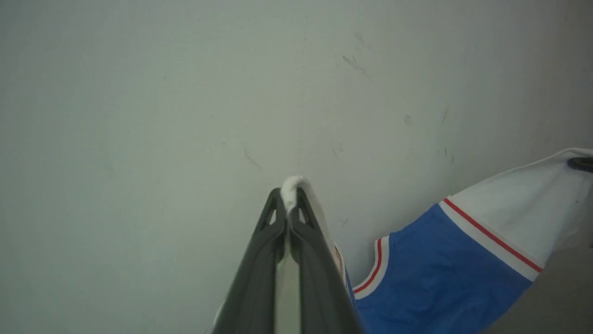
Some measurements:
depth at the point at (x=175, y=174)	217 mm
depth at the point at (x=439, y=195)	324 mm
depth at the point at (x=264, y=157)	235 mm
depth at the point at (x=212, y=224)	243 mm
